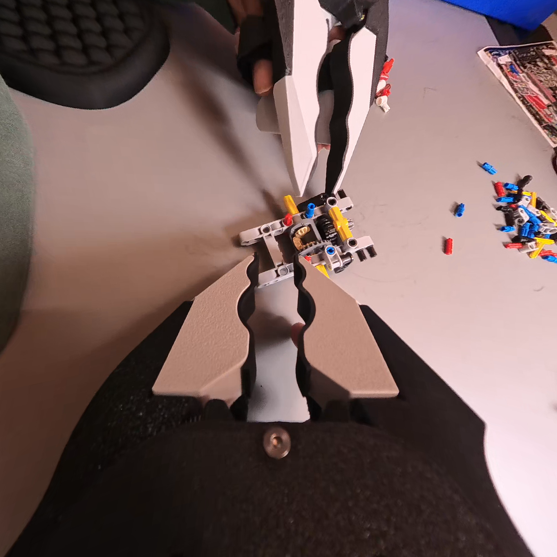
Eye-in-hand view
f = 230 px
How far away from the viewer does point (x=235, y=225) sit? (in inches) 6.8 in
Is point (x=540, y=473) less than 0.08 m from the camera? No
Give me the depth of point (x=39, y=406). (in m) 0.120 m
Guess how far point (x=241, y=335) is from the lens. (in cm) 8.0 cm
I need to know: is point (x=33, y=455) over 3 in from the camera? Yes
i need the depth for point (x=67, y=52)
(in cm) 16.1 cm
